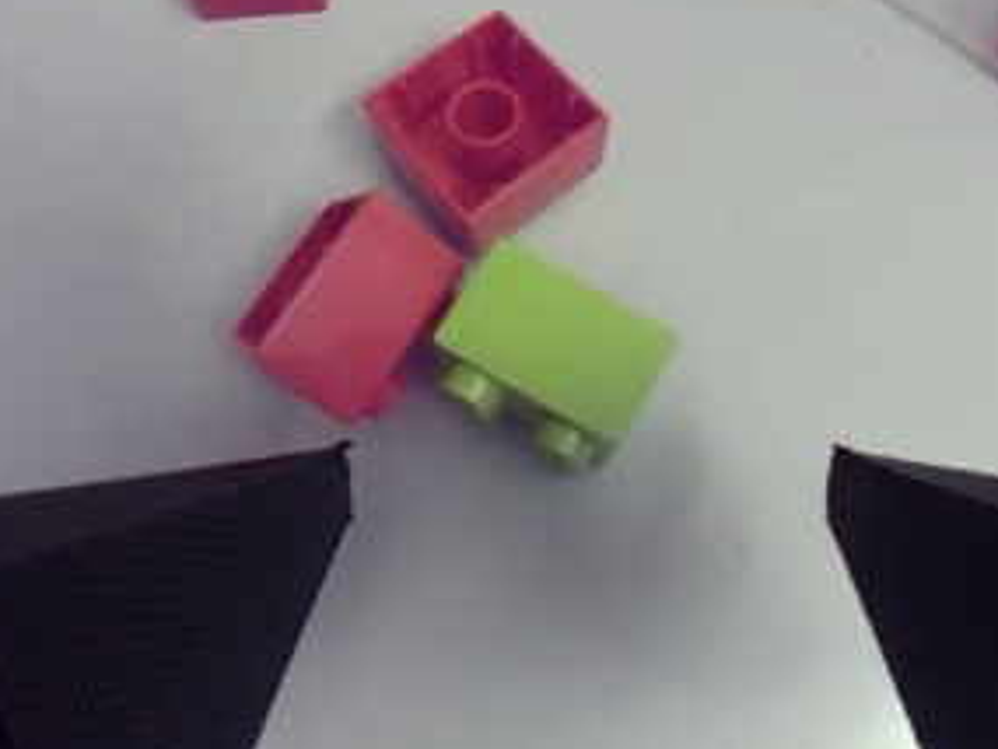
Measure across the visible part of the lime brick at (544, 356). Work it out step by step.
True size ~ 3.1 cm
Endpoints: (454, 306), (640, 411)
Apparent size = sqrt((640 - 454)**2 + (411 - 306)**2) = 214 px
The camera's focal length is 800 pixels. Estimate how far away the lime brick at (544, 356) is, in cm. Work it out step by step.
Depth = focal length * true size / apparent size = 800 * 3.1 / 214 = 11.6 cm
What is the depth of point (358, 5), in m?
0.168
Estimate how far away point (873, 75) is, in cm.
17.2
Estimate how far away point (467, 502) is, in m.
0.135
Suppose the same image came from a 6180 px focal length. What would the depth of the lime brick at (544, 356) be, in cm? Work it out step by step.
Depth = focal length * true size / apparent size = 6180 * 3.1 / 214 = 89.5 cm
